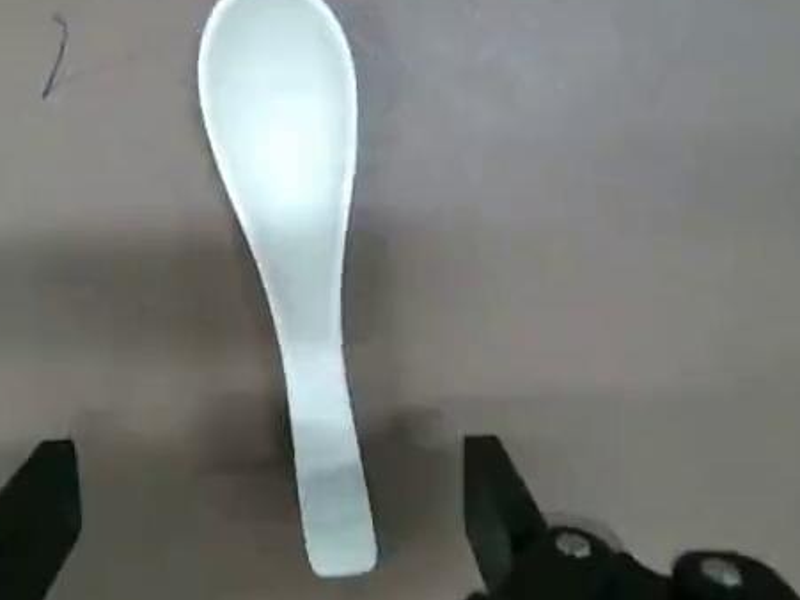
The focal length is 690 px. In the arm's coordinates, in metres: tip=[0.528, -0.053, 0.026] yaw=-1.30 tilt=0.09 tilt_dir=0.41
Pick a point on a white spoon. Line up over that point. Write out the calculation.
White spoon: pixel (274, 55)
Spot straight below the gripper: (282, 418)
Offset right in the image: about 0.000 m
Offset up in the image: about 0.088 m
Image right, in the arm's axes = (cos(yaw), sin(yaw)) = (cos(-1.30), sin(-1.30)) = (0.267, -0.964)
Image up, in the arm's axes = (-sin(yaw), cos(yaw)) = (0.964, 0.267)
Move = offset right * image right + offset up * image up = 0.000 * (0.267, -0.964) + 0.088 * (0.964, 0.267) = (0.085, 0.023) m
New position = tip + move = (0.528, -0.053) + (0.085, 0.023) = (0.613, -0.030) m
Length of the move = sqrt(0.085^2 + 0.023^2) = 0.088 m
Lined up before moving (within 0.02 m)? 0.088 >= 0.02, so no
